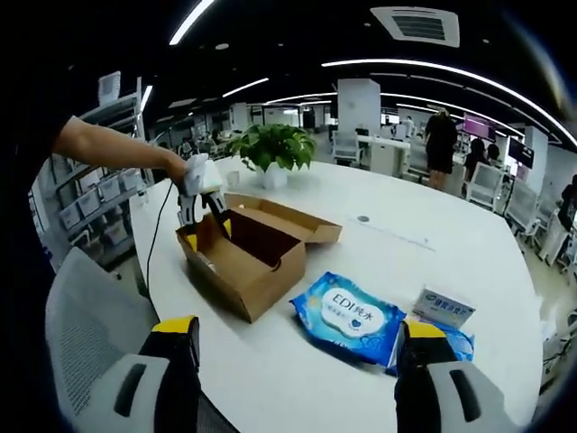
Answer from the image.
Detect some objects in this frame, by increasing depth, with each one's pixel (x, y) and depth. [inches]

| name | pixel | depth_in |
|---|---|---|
| blue wet wipes pack | [334, 310] | 11.1 |
| brown cardboard box | [264, 258] | 17.3 |
| green potted plant | [271, 151] | 28.0 |
| gray mesh chair | [346, 146] | 121.1 |
| white pillar | [359, 99] | 169.2 |
| white pillar | [239, 115] | 203.6 |

